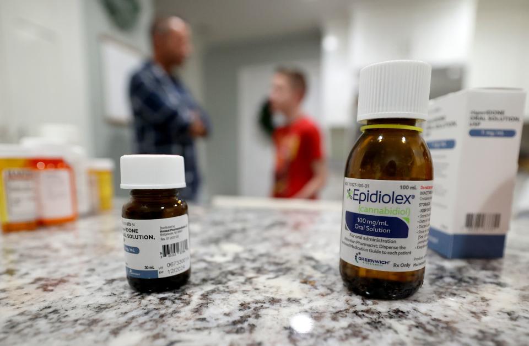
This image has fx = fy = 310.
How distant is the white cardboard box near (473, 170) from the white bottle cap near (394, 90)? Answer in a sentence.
It comes to 9.3 centimeters.
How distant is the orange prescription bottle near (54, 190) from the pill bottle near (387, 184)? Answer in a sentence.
It comes to 28.7 centimeters.
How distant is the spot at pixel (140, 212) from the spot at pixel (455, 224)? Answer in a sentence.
It comes to 19.1 centimeters.
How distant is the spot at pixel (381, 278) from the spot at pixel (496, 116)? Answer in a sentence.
It comes to 12.8 centimeters.
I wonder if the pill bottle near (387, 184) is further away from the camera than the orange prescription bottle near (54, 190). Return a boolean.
False
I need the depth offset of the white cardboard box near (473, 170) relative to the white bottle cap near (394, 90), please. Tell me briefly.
Approximately 4.8 centimeters.
